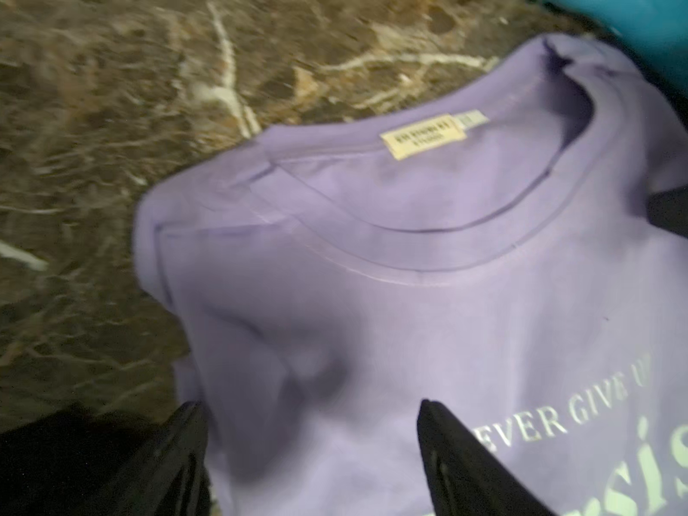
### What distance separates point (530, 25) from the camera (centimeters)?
Close to 17.8 cm.

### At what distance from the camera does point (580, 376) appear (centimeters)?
It's roughly 14.7 cm from the lens.

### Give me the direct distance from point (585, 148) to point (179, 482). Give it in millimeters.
Looks like 214 mm.

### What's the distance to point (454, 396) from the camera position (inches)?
I'd estimate 5.3 in.

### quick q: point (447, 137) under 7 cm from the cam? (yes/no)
No.

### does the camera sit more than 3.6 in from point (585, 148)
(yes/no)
Yes.

